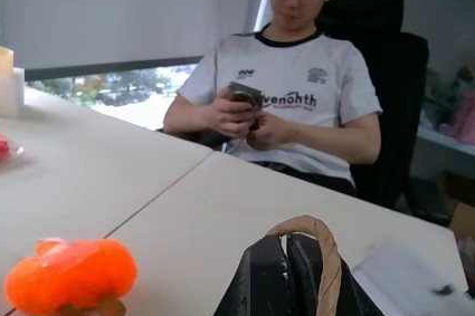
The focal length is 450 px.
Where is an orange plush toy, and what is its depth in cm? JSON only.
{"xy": [78, 276], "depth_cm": 31.7}
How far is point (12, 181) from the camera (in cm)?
48.7
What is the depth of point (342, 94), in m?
1.106
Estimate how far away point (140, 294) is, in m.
0.369
